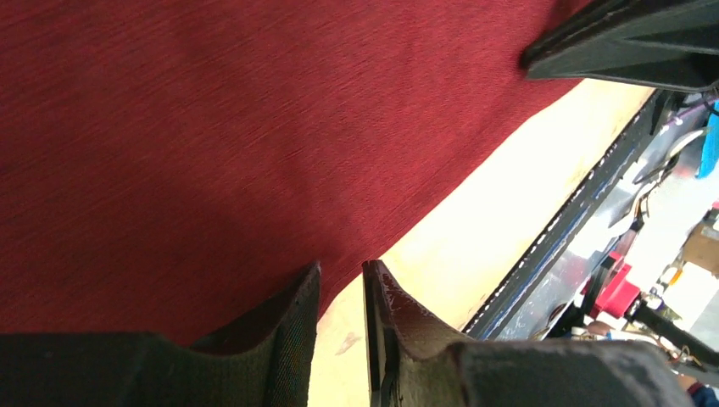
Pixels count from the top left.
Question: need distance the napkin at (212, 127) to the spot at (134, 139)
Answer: 1.8 cm

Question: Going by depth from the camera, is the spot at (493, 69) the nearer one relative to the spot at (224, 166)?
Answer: No

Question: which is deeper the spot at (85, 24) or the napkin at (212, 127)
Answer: The napkin at (212, 127)

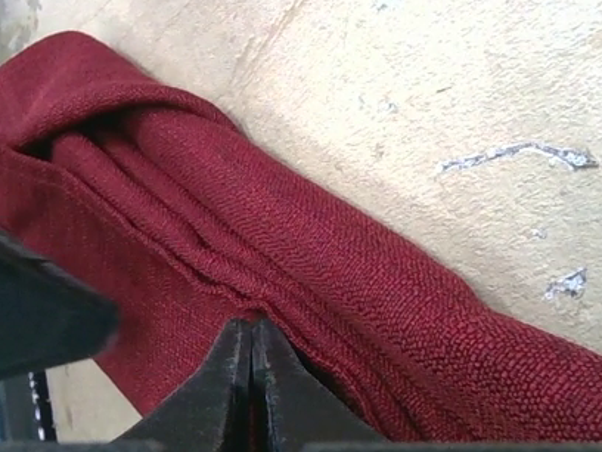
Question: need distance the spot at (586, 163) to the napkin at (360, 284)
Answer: 4.6 cm

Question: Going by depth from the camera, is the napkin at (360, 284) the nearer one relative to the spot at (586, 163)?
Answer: No

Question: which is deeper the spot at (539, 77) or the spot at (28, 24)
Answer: The spot at (28, 24)

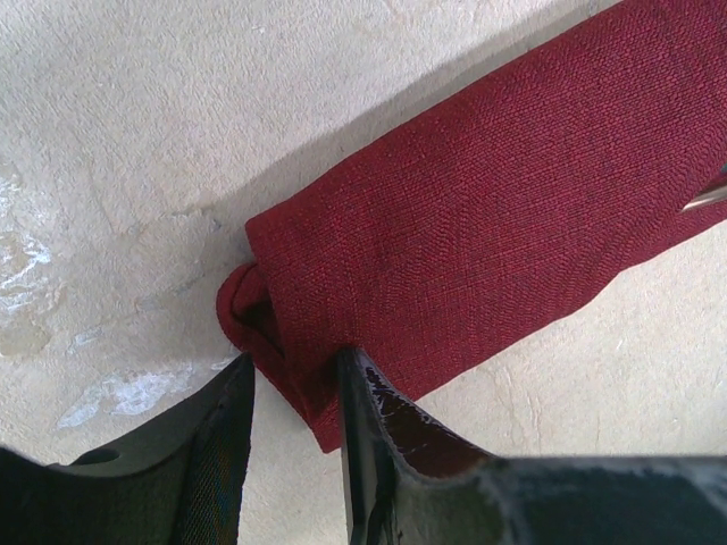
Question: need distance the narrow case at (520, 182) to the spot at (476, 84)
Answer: 3.0 cm

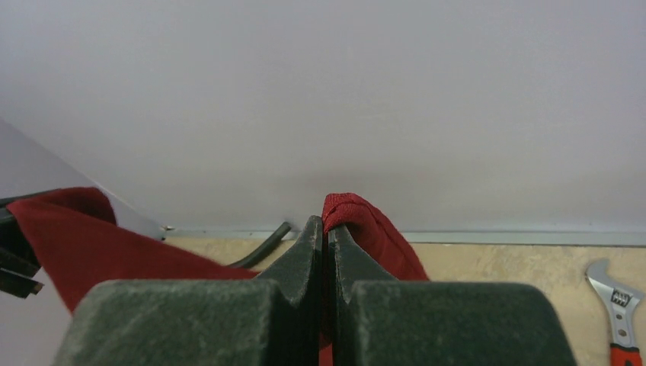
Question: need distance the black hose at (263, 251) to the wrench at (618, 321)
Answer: 59.9 cm

